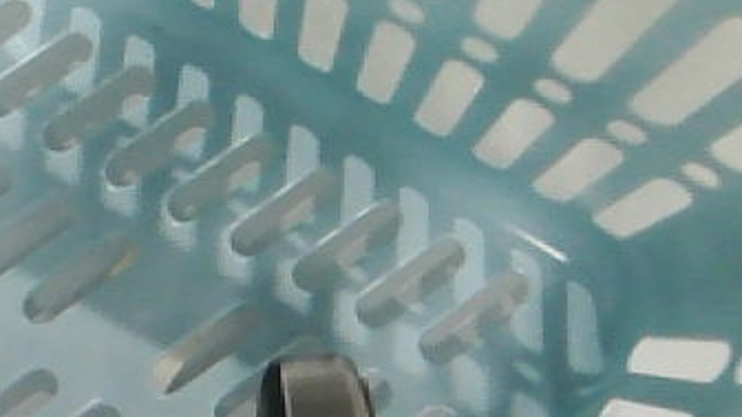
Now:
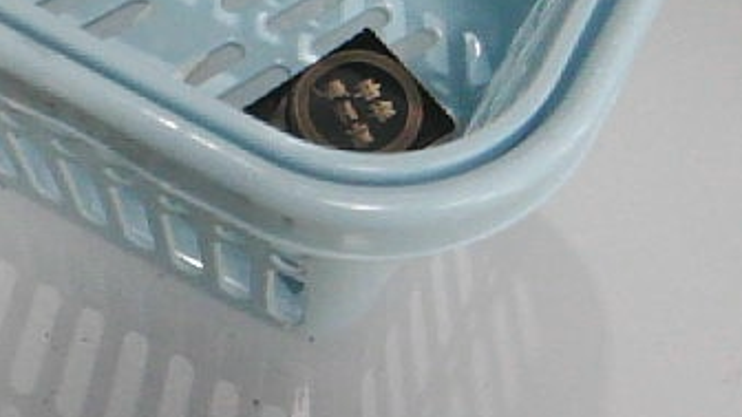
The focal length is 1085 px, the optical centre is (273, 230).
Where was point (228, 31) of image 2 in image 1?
[241, 289]
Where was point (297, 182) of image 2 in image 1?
out of view
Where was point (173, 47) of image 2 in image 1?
[165, 317]
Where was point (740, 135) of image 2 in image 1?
out of view
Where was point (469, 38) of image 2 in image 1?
[573, 291]
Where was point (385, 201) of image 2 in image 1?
out of view
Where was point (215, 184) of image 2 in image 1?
out of view
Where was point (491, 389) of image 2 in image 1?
out of view
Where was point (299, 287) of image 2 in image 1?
out of view
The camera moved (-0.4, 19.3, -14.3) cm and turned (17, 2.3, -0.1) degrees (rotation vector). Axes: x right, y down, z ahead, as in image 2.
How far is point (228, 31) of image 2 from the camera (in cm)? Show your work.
In image 1: (241, 289)
Lens distortion: small
Without the rotation = (241, 289) rotated by (-17, -2.3, 0.1) degrees = (193, 628)
Parallax in y = 628 - 31 = 597 px
Pixels from centre = 628 - 230 = 398 px
Depth = (focal length × move down - pixels from centre × move ahead) / parallax = (1085 × 19.3 - 398 × (-14.3)) / 597 = (20940.5 - (-5691.4)) / 597 = 26631.9 / 597 = 44.6 cm
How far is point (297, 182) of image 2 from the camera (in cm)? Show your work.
In image 1: out of view, so can't triangulate
Estimated depth ≈ 22.3 cm
